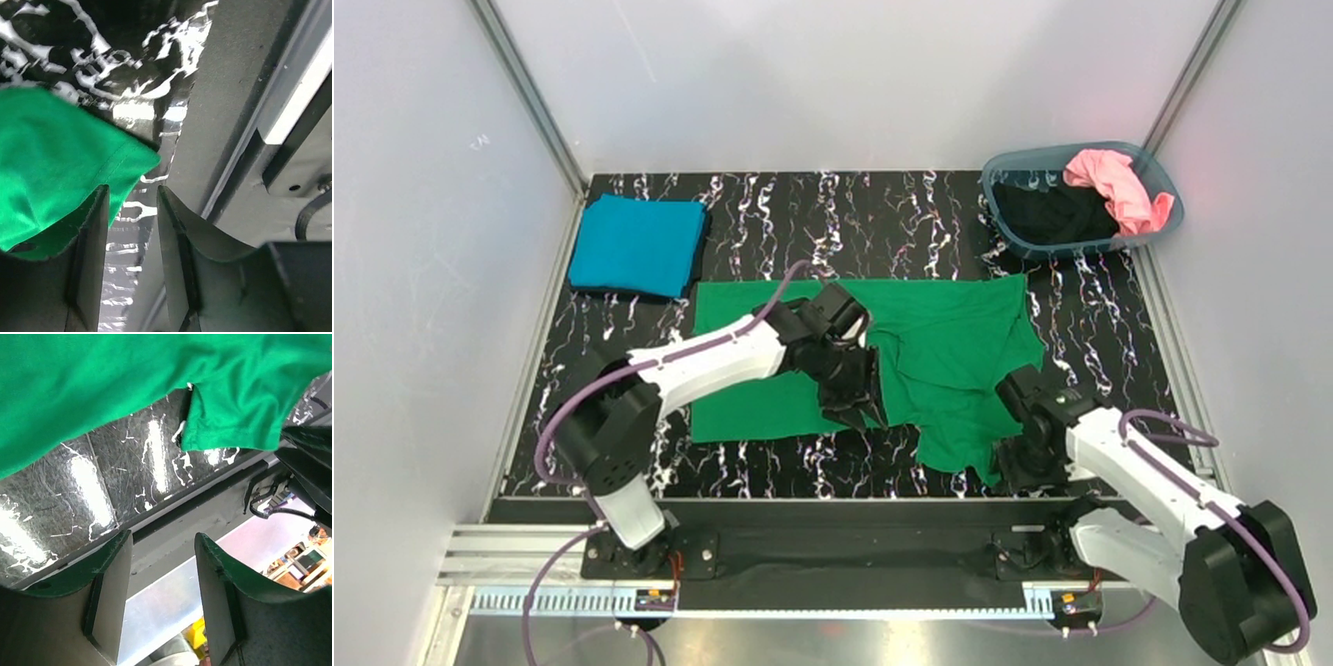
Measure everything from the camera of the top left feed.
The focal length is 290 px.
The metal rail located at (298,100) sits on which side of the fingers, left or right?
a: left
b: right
b
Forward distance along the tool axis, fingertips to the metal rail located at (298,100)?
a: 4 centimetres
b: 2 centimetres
b
